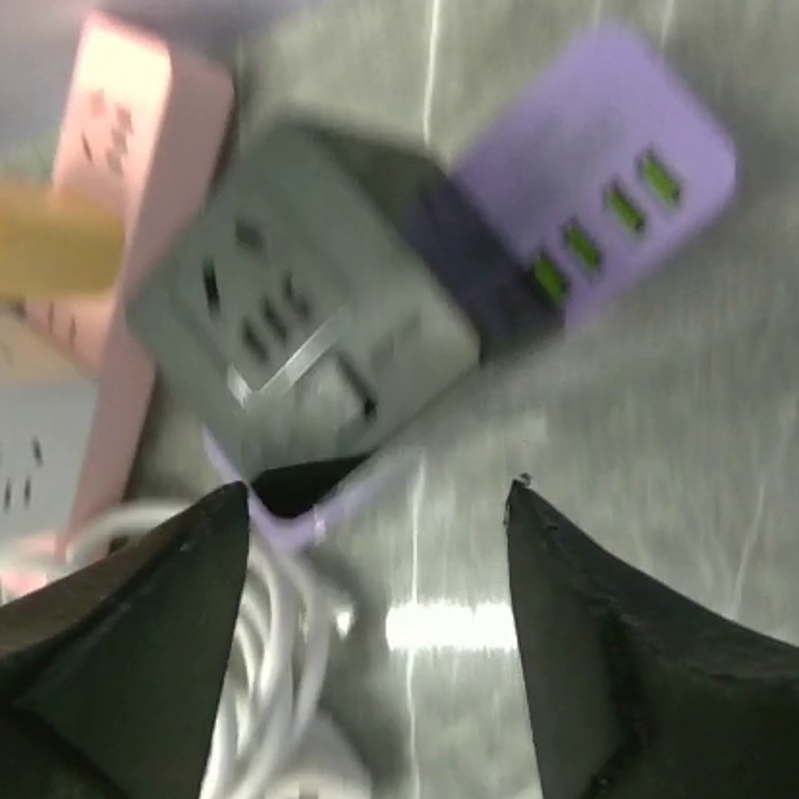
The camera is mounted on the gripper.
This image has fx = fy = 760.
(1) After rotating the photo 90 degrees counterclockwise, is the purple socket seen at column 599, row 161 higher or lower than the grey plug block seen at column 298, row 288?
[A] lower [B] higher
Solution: [B]
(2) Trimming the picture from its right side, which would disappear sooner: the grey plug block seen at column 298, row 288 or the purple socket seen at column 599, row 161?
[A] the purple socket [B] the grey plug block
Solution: [A]
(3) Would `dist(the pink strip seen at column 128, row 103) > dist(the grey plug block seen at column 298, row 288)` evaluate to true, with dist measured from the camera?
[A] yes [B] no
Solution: [A]
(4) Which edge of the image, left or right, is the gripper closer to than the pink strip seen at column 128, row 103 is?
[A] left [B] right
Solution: [B]
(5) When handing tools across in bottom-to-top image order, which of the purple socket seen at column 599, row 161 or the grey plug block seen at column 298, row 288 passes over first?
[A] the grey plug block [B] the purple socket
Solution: [A]
